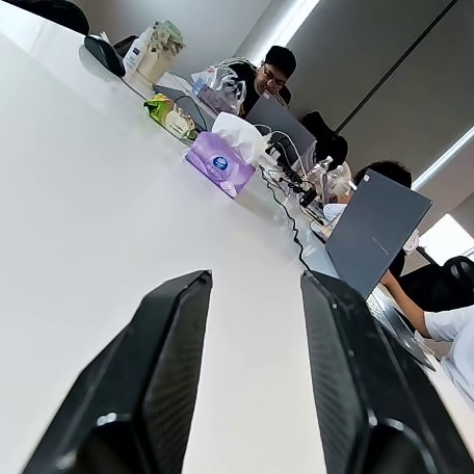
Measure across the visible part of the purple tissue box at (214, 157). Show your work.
Actual size ≈ 11.0 cm
Edges: (195, 141), (245, 183)
Size in the image = √((245 − 195)² + (183 − 141)²) = 65 px
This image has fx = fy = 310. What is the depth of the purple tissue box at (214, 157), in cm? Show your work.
Depth = focal length × actual size / size in the image = 310 × 11.0 / 65 = 52.5 cm
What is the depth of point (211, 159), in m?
0.551
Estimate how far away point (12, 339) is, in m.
0.148
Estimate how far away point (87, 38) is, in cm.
59.7
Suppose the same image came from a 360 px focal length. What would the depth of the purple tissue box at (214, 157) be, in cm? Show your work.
Depth = focal length × actual size / size in the image = 360 × 11.0 / 65 = 60.9 cm
